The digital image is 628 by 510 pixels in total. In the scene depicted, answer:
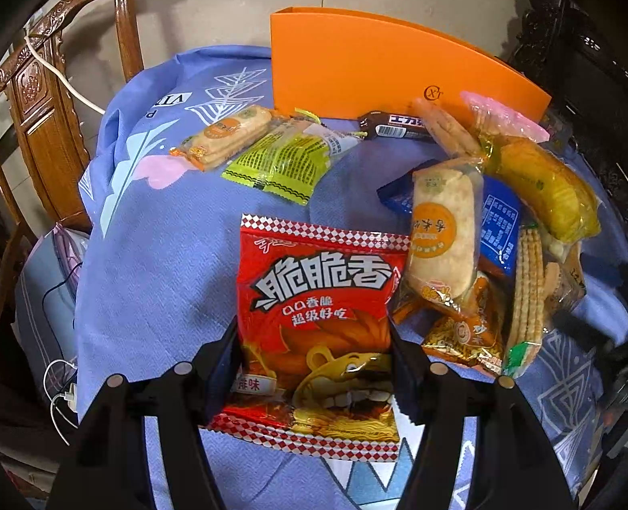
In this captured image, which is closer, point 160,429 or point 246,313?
point 160,429

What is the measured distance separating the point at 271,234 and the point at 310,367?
0.208 ft

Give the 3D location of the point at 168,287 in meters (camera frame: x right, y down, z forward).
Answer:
(-0.089, 0.019, 0.132)

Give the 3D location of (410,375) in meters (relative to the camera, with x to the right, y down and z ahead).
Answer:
(0.032, 0.040, 0.071)

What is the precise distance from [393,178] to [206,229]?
0.485 feet

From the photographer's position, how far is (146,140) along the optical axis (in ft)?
0.724

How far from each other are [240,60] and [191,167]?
33.2cm

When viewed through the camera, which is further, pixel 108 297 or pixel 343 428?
pixel 108 297

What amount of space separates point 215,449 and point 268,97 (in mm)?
340

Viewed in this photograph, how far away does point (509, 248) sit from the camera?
0.116 meters

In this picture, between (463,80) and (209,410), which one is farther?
(463,80)

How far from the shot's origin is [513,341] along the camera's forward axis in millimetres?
92

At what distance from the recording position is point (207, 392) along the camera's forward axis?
2.52 inches

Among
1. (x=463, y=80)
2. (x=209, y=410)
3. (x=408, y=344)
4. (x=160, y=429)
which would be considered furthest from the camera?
(x=463, y=80)

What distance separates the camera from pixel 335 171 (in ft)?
0.609

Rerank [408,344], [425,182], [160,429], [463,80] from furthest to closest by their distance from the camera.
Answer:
[463,80] → [425,182] → [408,344] → [160,429]

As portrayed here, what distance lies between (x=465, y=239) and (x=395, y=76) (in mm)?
177

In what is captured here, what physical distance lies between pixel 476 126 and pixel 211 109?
11.08 inches

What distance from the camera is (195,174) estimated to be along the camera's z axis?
0.181 m

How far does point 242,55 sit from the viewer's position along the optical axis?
1.078 feet

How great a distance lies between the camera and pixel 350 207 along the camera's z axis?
168 mm

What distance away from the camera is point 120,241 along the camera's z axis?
0.480ft

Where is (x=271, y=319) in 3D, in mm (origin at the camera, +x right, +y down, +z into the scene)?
(-16, 25, 91)
